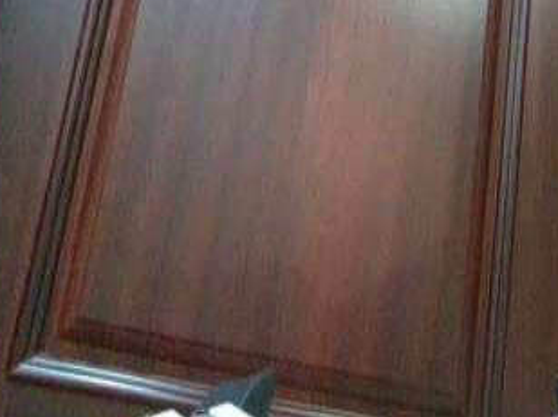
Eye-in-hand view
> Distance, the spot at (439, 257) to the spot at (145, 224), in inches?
11.1 in
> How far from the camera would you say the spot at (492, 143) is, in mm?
593 mm
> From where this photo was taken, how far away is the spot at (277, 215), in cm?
57.9 cm
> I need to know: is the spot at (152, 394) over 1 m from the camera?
no
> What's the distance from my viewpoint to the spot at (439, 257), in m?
0.572 m
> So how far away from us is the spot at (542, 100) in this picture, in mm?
599 mm
